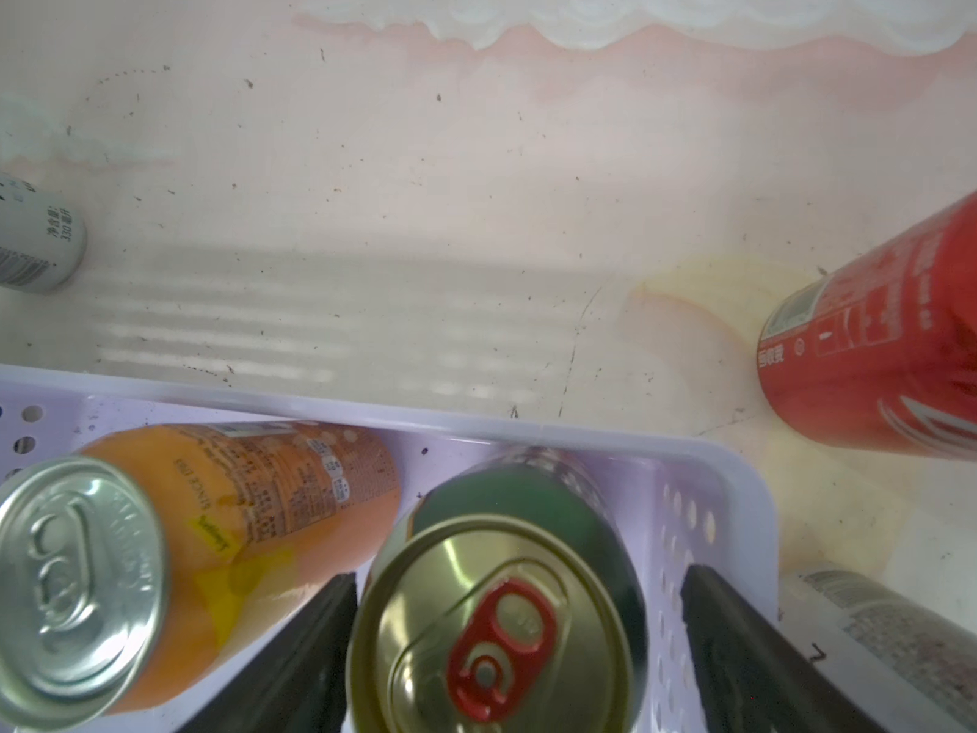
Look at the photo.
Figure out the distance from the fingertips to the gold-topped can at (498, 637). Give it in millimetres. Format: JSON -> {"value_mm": 19}
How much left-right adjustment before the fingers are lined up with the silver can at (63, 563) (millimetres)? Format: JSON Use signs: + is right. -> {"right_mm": -104}
